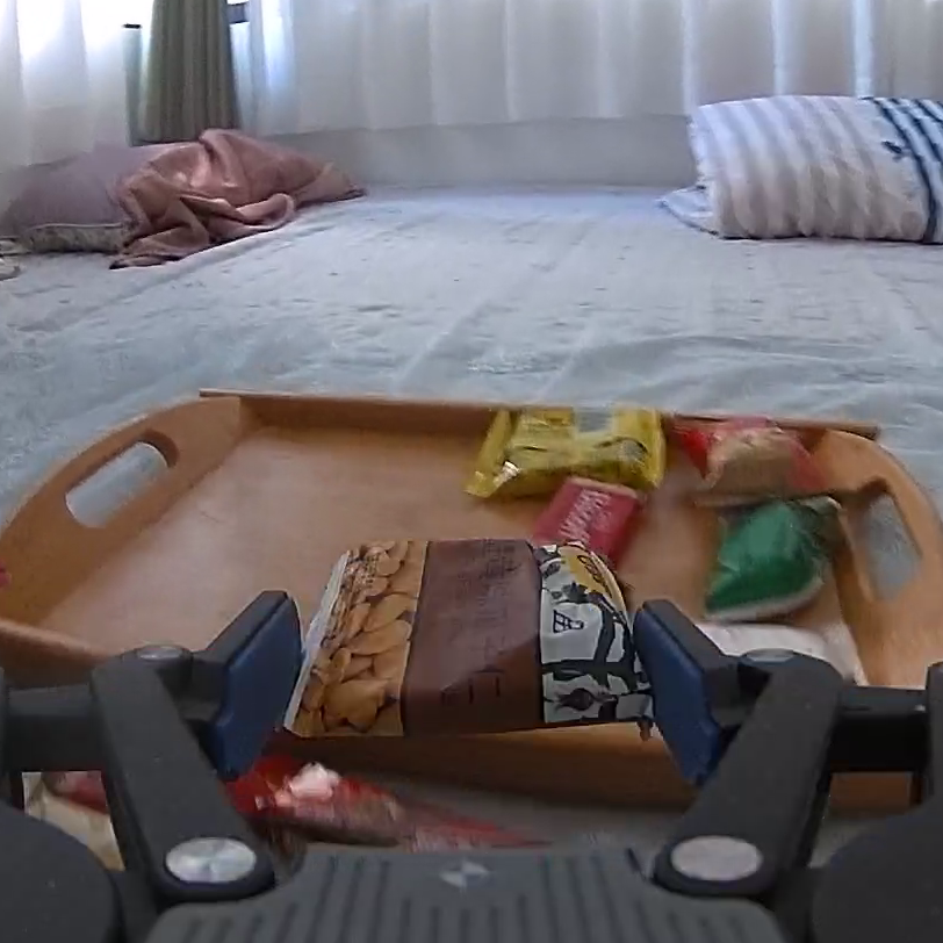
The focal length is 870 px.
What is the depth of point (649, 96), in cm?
161.1
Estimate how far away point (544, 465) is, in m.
0.389
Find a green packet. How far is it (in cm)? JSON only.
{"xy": [777, 546], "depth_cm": 29.4}
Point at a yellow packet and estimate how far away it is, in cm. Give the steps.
Position in the image: (532, 452)
Edges: (479, 455), (663, 444)
Apparent size = sqrt((663 - 479)**2 + (455 - 444)**2) = 184 px
Real size ~ 8.7 cm
Distance from the camera = focal length * real size / apparent size = 870 * 8.7 / 184 = 41.1 cm
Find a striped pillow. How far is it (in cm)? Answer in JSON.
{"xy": [835, 168], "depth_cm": 112.5}
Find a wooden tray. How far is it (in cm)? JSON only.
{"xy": [267, 483], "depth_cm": 41.1}
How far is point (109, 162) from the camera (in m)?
1.335
